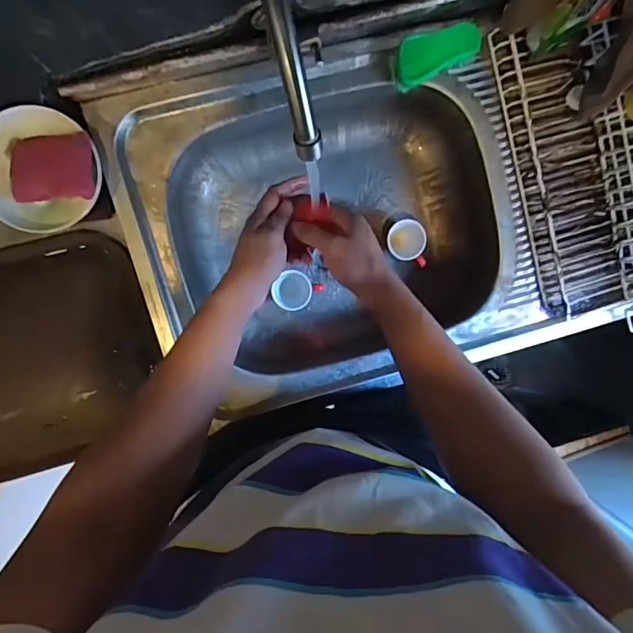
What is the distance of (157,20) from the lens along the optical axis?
472 mm

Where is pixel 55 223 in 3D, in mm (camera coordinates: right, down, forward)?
(-329, -117, 577)

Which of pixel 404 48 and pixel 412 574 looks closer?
pixel 412 574

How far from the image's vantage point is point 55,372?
0.673 metres

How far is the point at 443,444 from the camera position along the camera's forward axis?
15.91 inches

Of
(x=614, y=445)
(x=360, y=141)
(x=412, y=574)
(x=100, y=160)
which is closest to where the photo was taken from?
(x=412, y=574)

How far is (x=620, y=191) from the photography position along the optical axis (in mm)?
661

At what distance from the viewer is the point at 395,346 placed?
460 millimetres

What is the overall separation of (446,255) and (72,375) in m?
0.616

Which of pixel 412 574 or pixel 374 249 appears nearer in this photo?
pixel 412 574

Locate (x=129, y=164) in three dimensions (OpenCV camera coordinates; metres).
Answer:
(-0.250, -0.202, 0.609)

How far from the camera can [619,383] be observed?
106.6 centimetres

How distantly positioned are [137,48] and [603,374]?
1.162 meters

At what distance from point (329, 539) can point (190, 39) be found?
53.8 cm

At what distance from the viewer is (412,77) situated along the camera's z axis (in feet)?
1.985

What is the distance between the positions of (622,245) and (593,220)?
57mm

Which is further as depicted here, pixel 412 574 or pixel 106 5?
pixel 106 5

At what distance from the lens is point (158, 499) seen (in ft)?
1.164

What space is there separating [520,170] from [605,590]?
1.787 ft

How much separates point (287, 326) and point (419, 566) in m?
0.545

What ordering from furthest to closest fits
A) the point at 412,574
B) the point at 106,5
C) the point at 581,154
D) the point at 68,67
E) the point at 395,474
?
the point at 581,154 → the point at 68,67 → the point at 106,5 → the point at 395,474 → the point at 412,574

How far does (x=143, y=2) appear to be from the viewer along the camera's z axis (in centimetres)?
43.6

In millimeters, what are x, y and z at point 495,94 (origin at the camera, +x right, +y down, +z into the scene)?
(256, -317, 651)
